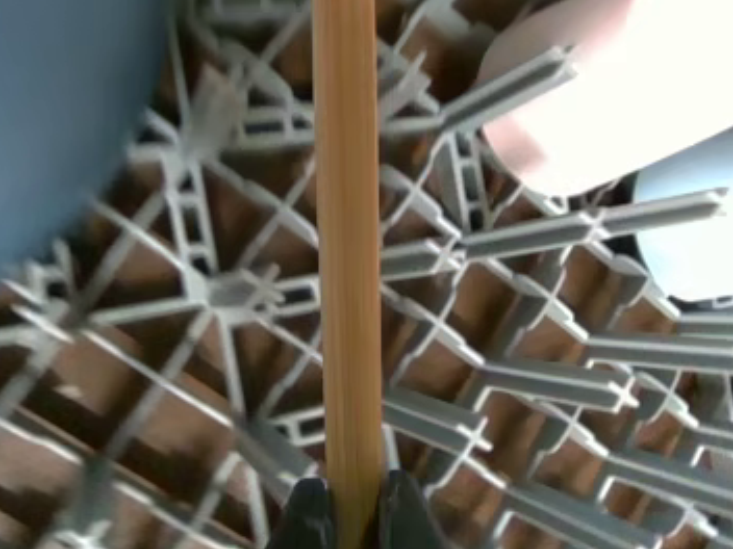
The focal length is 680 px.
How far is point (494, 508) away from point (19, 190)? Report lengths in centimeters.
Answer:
Straight line: 23 cm.
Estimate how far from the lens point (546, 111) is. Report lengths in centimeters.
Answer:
24 cm.
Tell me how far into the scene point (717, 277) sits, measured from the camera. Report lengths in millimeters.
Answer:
About 280 mm.
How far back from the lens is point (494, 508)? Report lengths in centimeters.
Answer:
Estimated at 29 cm.
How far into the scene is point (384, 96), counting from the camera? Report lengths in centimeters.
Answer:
Depth: 27 cm.
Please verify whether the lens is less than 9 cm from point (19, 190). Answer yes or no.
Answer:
No.
